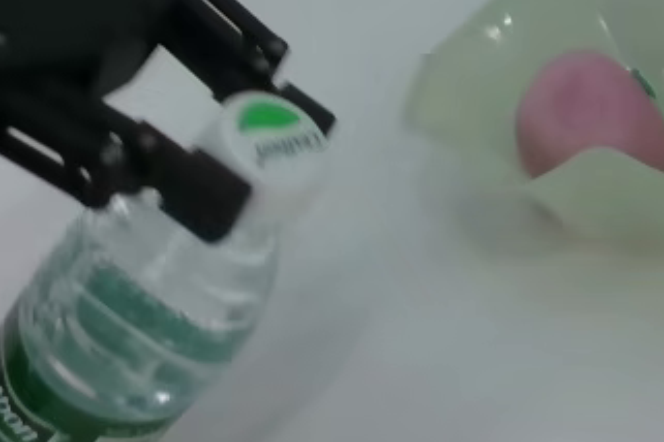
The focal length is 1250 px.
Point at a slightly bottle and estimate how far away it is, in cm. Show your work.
Pixel: (135, 312)
Opposite edges: (61, 242), (214, 377)
Span in pixels = √((214 - 61)² + (377 - 242)²) = 204 px
Physical span ≈ 5.5 cm
Distance from the camera = focal length · physical span / span in pixels = 1250 · 5.5 / 204 = 33.7 cm
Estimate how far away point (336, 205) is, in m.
0.562
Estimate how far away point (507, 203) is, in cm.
51.9
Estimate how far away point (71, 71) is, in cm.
31.1
